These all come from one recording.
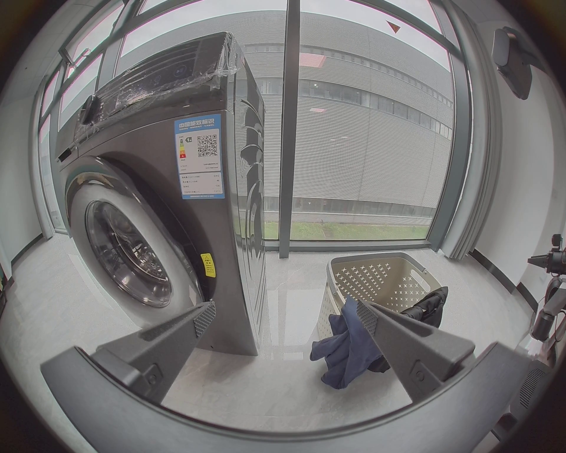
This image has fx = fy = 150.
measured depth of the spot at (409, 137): 80.7 cm
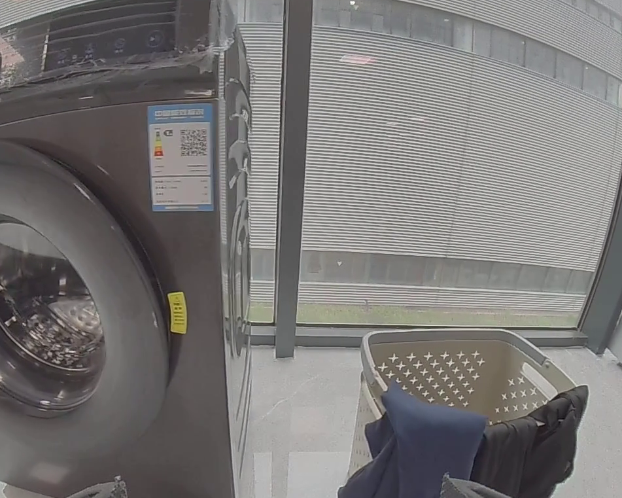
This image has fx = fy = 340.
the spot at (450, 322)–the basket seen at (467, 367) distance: 70.0 cm
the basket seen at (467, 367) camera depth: 68.5 cm
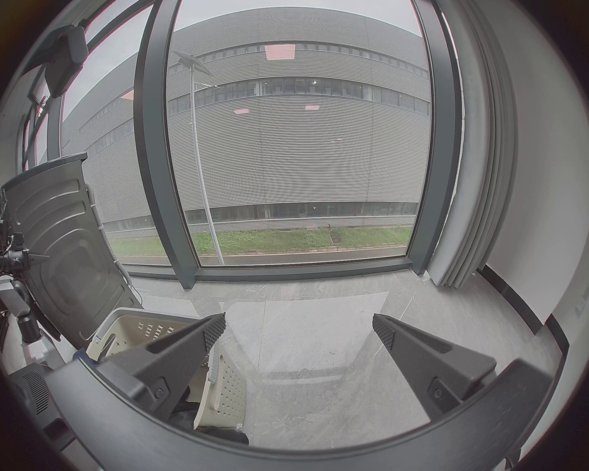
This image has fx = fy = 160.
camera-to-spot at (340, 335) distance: 59.6 cm
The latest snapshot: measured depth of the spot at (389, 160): 70.9 cm
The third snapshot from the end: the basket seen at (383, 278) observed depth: 55.7 cm
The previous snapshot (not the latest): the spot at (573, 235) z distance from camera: 129.7 cm
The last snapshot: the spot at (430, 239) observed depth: 76.2 cm
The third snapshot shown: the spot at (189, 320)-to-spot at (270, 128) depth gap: 31.9 cm
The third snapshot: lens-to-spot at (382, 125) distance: 62.7 cm
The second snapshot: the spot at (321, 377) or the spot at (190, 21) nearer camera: the spot at (190, 21)
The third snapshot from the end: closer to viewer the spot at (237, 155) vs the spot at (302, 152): the spot at (237, 155)
